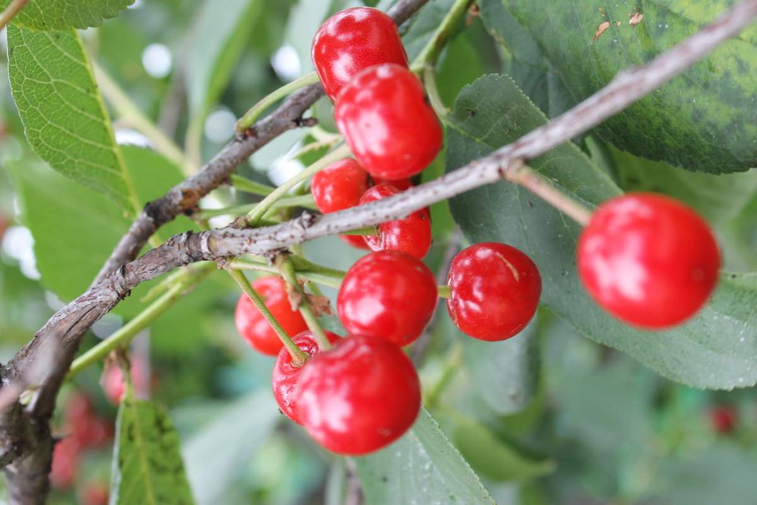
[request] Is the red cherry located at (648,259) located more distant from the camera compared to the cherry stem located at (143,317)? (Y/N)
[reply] N
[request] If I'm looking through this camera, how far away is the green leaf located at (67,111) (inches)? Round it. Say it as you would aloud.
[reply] Six inches
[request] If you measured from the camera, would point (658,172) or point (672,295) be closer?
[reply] Point (672,295)
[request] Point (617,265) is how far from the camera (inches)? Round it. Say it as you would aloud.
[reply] Three inches
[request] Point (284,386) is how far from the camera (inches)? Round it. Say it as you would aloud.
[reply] Four inches
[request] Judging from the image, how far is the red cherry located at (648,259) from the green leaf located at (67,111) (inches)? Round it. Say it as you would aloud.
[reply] Four inches
